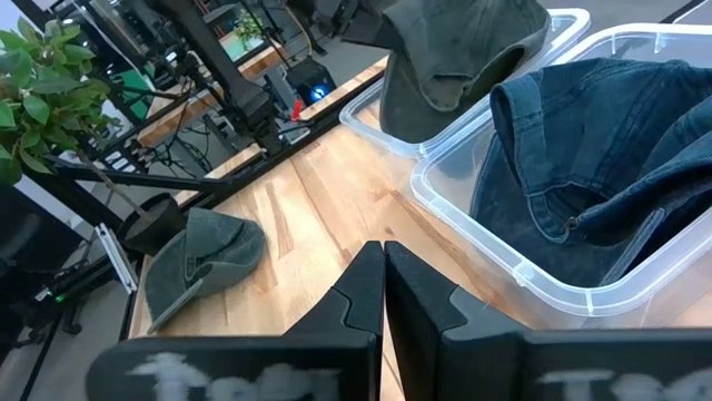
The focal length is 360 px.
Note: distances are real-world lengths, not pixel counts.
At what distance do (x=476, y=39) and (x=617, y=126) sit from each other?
0.724 feet

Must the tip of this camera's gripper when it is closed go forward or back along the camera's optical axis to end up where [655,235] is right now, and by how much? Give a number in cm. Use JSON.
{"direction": "forward", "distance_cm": 9.8}

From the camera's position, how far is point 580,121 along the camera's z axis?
0.300 metres

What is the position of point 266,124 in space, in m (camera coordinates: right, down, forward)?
(-0.185, -0.155, 0.759)

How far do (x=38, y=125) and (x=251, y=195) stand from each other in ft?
1.161

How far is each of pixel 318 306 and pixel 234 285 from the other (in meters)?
0.537

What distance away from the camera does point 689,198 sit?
0.191 m

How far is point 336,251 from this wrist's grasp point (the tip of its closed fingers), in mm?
409

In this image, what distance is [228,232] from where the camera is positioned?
0.627 meters

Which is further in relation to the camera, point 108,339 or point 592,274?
point 108,339

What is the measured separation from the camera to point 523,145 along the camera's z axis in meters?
0.301

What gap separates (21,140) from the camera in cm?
46.1

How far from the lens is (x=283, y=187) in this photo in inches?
27.86

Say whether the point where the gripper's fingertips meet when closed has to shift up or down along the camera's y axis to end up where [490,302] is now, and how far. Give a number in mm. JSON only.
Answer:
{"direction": "down", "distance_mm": 86}

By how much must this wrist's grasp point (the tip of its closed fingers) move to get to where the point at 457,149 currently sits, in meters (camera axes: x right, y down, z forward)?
(0.083, -0.062, 0.215)

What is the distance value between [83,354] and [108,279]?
74.00 inches

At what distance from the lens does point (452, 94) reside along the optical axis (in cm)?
42.9

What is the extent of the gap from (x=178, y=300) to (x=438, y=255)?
0.372 m

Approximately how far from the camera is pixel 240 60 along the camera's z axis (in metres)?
1.753

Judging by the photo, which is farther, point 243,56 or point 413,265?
point 243,56

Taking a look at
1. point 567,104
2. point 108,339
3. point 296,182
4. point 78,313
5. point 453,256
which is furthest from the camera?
point 78,313

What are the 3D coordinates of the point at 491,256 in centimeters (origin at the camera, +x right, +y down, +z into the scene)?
(8.7, 3.7, 22.8)

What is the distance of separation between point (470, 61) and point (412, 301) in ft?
1.420

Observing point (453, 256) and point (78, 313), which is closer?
point (453, 256)

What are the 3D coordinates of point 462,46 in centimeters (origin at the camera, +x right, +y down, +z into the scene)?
(13.3, -18.6, 44.1)

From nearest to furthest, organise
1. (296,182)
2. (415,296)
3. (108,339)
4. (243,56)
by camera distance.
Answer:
(415,296), (296,182), (243,56), (108,339)

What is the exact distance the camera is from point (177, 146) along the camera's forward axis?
1732 millimetres
